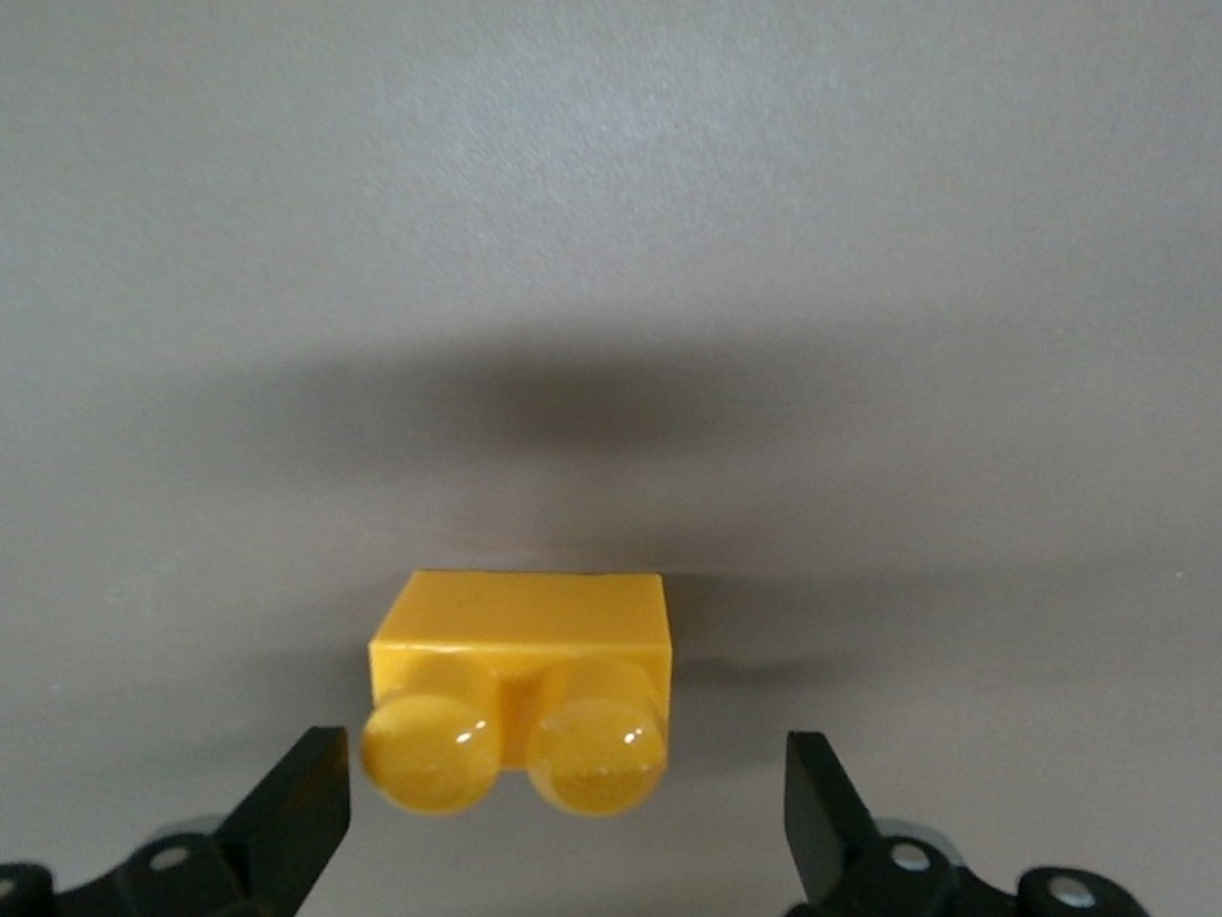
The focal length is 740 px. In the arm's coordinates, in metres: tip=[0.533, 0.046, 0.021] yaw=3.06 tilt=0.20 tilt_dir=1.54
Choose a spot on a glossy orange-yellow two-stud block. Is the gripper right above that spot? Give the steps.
Glossy orange-yellow two-stud block: at (537, 673)
Going straight down, the gripper lands at: (570, 746)
Gap right in the image ~ -0.007 m
Gap up in the image ~ 0.020 m
Image right, in the arm's axes = (cos(yaw), sin(yaw)) = (cos(3.06), sin(3.06)) = (-0.997, 0.082)
Image up, in the arm's axes = (-sin(yaw), cos(yaw)) = (-0.082, -0.997)
Move = gap right * image right + gap up * image up = -0.007 * (-0.997, 0.082) + 0.020 * (-0.082, -0.997) = (0.005, -0.021) m
New position = tip + move = (0.533, 0.046) + (0.005, -0.021) = (0.538, 0.025) m
Length of the move = sqrt(0.005**2 + (-0.021)**2) = 0.022 m
Lined up (within 0.02 m)? 0.022 >= 0.02, so no
